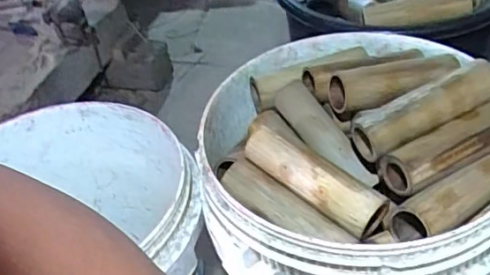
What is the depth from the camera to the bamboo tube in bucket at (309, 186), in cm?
64.2
